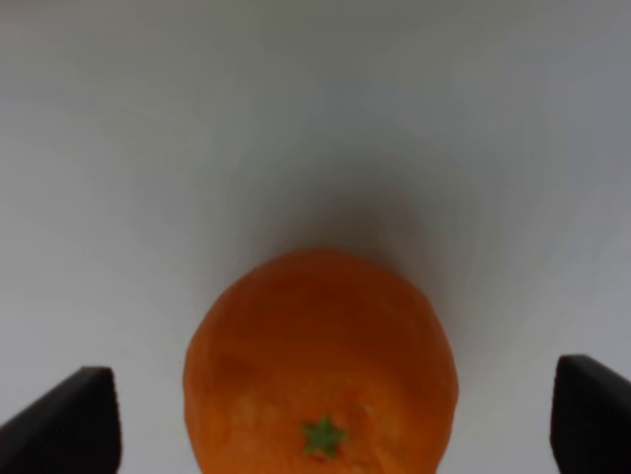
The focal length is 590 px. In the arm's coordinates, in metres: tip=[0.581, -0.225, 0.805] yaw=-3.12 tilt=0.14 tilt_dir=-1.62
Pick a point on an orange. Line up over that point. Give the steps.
Orange: pixel (367, 407)
Where the gripper would land: (324, 263)
Offset right in the image ≈ 0.009 m
Offset up in the image ≈ -0.017 m
Image right, in the arm's axes = (cos(yaw), sin(yaw)) = (cos(-3.12), sin(-3.12)) = (-1.000, -0.022)
Image up, in the arm's axes = (-sin(yaw), cos(yaw)) = (0.022, -1.000)
Move = offset right · image right + offset up · image up = 0.009 · (-1.000, -0.022) + (-0.017) · (0.022, -1.000) = (-0.009, 0.017) m
Target = tip + move = (0.581, -0.225) + (-0.009, 0.017) = (0.572, -0.208) m
Distance to move = √((-0.009)² + 0.017²) = 0.019 m
Lined up before the move (within 0.02 m)? 0.019 < 0.02, so yes
